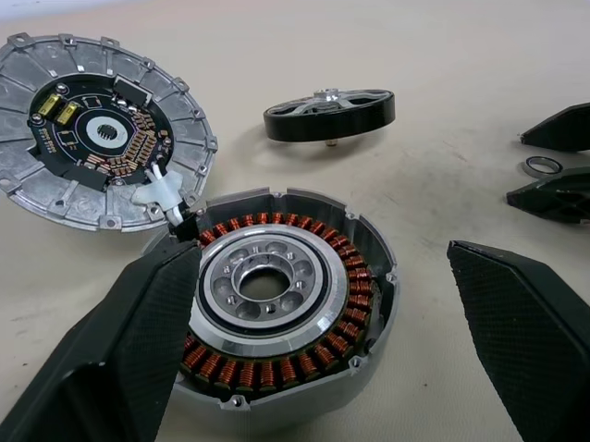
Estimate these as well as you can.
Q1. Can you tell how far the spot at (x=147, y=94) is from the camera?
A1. 161 mm

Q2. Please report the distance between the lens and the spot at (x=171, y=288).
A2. 82 mm

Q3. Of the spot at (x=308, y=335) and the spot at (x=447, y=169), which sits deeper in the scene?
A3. The spot at (x=447, y=169)

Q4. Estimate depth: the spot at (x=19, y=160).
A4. 119 mm

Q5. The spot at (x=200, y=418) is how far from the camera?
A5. 108 mm

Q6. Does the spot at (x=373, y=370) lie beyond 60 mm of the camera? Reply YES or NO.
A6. YES

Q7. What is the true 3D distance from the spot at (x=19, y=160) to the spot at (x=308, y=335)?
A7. 111 mm

